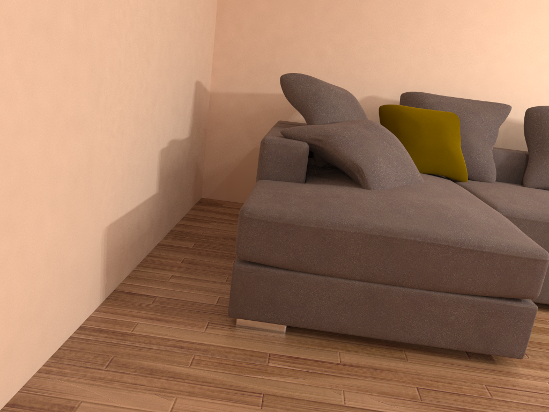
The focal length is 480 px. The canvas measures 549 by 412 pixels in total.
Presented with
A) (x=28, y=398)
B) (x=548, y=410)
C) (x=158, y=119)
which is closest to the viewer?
(x=28, y=398)

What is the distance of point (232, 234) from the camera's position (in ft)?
10.7

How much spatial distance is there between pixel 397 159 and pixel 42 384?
1954mm

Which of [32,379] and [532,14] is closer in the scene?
[32,379]

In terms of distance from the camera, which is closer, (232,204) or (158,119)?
(158,119)

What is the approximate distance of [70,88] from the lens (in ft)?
5.28

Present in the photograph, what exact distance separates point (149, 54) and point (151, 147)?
0.49 m

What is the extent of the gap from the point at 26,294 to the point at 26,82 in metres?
0.65

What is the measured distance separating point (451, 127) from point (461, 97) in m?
0.68

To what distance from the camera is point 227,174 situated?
404 cm

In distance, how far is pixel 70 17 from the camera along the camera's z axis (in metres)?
1.55

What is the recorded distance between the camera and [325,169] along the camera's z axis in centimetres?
293

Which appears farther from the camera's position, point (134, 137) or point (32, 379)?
point (134, 137)

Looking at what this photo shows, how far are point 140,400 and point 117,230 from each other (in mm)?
895

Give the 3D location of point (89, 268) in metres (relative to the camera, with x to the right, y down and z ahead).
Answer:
(-0.76, 0.26, 1.96)

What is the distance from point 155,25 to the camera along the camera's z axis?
2.36 meters

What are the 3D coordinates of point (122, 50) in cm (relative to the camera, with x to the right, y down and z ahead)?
(-64, -65, 200)

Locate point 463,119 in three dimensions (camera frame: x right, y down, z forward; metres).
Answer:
(1.31, -0.60, 3.30)

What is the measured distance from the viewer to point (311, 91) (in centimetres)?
299

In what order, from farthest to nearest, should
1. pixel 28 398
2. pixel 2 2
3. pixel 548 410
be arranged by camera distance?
pixel 548 410 > pixel 28 398 > pixel 2 2

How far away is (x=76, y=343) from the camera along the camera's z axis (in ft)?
5.99

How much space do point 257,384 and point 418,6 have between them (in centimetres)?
309

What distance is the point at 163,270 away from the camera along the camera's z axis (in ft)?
8.41
